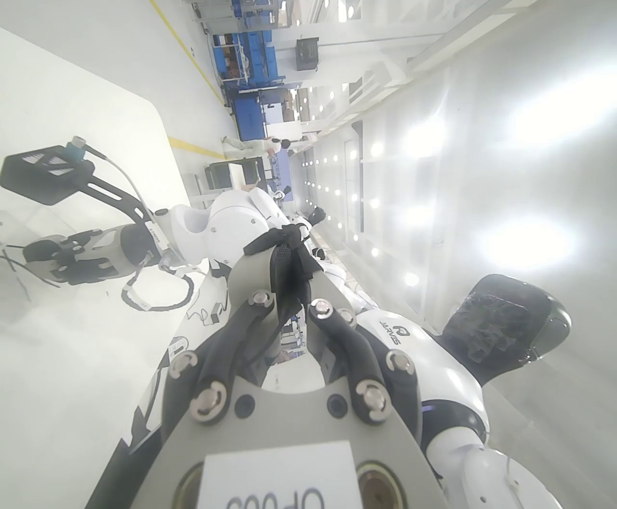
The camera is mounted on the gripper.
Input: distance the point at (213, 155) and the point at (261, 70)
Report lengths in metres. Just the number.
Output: 2.75
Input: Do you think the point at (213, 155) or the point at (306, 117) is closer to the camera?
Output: point at (213, 155)
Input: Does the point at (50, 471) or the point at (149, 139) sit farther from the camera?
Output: point at (149, 139)
